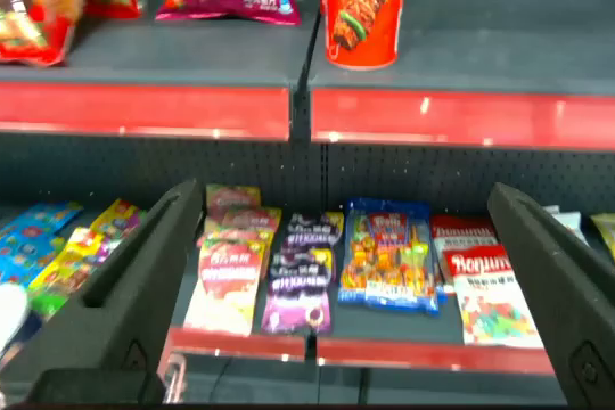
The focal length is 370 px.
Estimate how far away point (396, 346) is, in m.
0.57
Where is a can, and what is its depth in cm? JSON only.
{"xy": [361, 21], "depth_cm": 29.0}
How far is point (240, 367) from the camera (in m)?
0.94
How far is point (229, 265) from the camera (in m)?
0.64
